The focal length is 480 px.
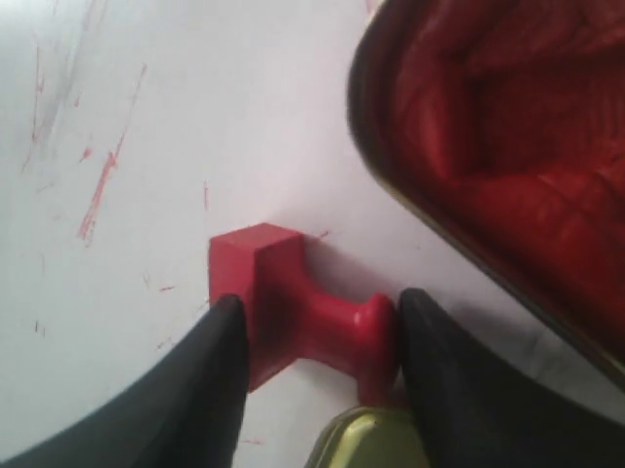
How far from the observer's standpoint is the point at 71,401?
0.21 meters

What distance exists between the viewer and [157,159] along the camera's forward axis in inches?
6.51

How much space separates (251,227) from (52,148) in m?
0.10

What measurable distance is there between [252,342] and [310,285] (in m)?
0.02

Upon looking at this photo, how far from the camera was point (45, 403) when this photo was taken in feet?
0.71

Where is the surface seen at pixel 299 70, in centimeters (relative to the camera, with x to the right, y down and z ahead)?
(-0.3, -4.0, 13.5)

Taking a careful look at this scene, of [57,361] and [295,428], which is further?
[57,361]

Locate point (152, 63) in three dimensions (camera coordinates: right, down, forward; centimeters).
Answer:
(-5.2, -4.9, 16.0)

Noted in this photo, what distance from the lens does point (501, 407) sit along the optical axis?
0.07 meters

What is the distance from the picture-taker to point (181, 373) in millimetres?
86

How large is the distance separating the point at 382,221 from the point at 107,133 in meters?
0.11

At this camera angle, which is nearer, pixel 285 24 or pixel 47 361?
pixel 285 24

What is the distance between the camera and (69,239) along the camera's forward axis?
0.19 meters

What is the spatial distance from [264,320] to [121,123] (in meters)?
0.10

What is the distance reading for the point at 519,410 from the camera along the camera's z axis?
0.06 metres

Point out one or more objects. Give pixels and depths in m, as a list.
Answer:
- red stamp [293,312]: 0.118 m

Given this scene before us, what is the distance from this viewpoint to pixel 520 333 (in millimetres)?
118

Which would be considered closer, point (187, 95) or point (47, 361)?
point (187, 95)
